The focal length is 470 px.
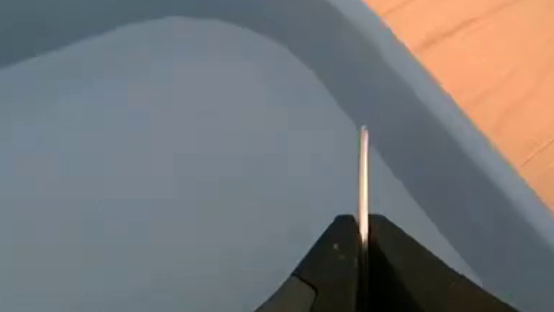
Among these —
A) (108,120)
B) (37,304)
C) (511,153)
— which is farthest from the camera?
(511,153)

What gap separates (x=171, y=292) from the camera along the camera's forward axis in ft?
0.386

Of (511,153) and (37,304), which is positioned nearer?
(37,304)

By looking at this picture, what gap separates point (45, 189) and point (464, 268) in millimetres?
120

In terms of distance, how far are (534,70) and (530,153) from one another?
0.140ft

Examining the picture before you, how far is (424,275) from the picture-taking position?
7.2cm

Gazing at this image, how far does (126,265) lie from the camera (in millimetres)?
119

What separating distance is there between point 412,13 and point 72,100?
0.427 feet

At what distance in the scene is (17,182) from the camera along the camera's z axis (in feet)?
0.404

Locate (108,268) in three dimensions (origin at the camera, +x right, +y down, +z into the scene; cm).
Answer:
(-4.1, 2.8, 11.7)

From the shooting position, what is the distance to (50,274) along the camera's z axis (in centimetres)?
11.5

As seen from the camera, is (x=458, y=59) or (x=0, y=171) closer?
(x=0, y=171)

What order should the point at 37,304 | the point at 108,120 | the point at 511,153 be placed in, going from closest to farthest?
the point at 37,304 < the point at 108,120 < the point at 511,153

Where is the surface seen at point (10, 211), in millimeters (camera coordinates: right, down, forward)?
(-66, 14, 120)

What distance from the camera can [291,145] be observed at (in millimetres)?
145

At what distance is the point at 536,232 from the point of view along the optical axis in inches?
4.94

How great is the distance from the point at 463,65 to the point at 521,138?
3.6 centimetres

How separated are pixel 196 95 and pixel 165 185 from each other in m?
0.032

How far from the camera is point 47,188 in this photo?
0.407 feet

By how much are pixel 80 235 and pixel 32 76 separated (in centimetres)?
5.0

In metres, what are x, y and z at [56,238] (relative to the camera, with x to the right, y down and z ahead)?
(-0.054, 0.020, 0.119)

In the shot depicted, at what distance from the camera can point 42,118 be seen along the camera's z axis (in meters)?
0.132

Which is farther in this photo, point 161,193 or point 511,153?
point 511,153
